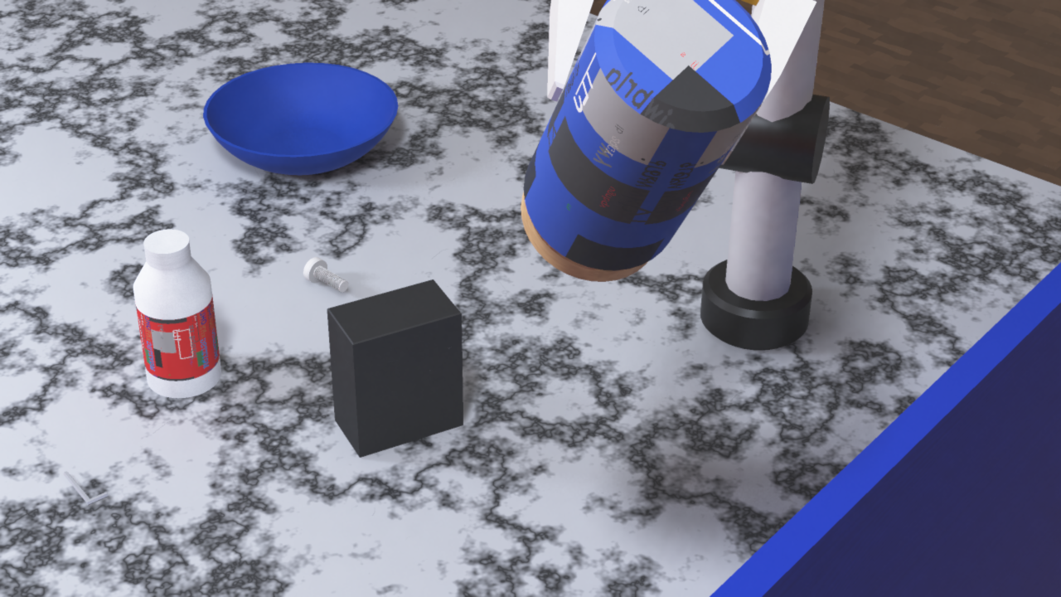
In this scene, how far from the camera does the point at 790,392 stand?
1216 millimetres

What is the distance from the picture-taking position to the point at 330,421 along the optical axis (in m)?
1.185

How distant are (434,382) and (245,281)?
0.241 meters

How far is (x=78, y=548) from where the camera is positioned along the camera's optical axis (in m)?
1.080

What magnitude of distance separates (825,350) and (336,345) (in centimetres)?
36.3

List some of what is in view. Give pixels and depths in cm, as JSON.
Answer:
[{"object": "bolt", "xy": [322, 274], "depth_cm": 130.8}, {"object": "box", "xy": [396, 366], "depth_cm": 112.6}]

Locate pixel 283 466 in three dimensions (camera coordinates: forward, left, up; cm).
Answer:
(114.6, 16.3, -11.1)

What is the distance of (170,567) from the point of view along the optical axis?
1.067m

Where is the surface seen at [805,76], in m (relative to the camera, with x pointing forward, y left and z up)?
(1.151, -0.183, 0.147)

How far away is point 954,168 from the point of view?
1.469 m

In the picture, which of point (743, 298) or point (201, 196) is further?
point (201, 196)

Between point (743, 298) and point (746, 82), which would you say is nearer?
point (746, 82)

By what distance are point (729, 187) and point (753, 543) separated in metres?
0.429

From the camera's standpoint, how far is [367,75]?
4.943ft

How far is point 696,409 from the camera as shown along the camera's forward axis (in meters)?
1.200

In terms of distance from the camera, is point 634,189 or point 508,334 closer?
point 634,189

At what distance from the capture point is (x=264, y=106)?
59.49 inches

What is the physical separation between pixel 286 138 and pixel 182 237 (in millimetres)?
343
